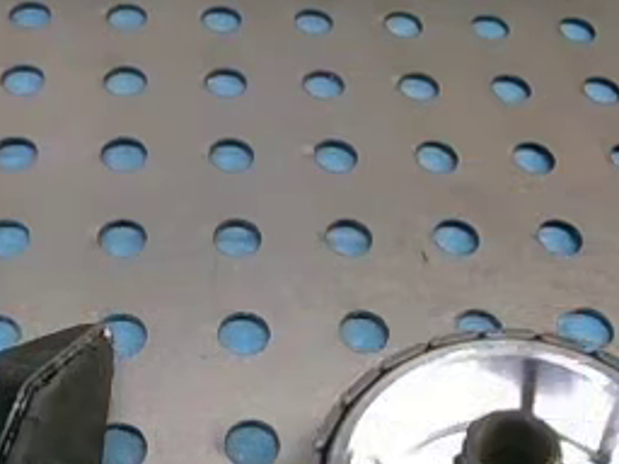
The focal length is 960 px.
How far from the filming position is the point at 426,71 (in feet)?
0.526

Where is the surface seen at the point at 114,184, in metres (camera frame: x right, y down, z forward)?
(-0.028, -0.007, 0.136)

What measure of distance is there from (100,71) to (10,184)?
0.087ft

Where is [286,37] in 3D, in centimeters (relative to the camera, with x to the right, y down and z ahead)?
(-0.4, -3.2, 16.1)

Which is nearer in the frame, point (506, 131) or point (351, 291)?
point (351, 291)

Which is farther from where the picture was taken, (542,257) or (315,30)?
(315,30)

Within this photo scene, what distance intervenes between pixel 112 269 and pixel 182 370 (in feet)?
0.060

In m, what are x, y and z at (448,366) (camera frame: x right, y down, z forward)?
(0.013, 0.013, 0.092)

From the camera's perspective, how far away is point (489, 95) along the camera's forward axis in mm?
159

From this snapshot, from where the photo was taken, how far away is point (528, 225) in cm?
14.2

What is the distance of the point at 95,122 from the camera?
143 mm

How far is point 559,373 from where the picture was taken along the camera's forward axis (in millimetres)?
91

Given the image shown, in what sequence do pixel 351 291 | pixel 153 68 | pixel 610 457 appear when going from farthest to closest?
pixel 153 68 → pixel 351 291 → pixel 610 457

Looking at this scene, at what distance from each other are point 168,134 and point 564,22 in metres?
0.078

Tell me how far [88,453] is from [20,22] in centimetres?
8.4

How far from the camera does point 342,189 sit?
14.1 centimetres

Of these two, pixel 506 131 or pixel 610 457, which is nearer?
pixel 610 457

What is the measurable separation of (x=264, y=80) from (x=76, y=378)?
7.2 cm

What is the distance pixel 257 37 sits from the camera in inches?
6.29

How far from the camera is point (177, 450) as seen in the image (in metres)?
0.111

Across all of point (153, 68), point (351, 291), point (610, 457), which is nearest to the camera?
point (610, 457)

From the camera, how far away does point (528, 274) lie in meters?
0.136
